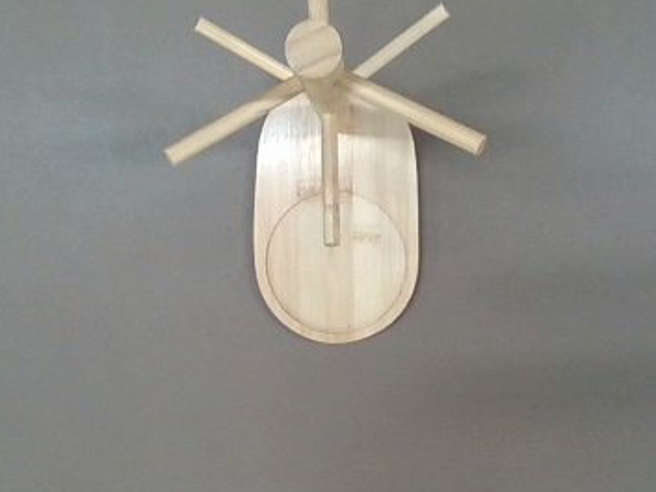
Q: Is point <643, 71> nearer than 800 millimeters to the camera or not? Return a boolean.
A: True
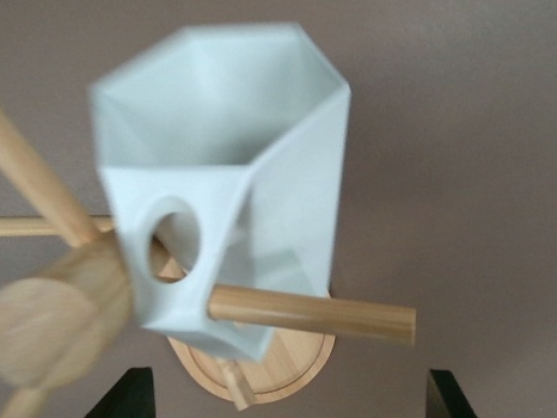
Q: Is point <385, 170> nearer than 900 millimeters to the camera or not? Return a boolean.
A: True
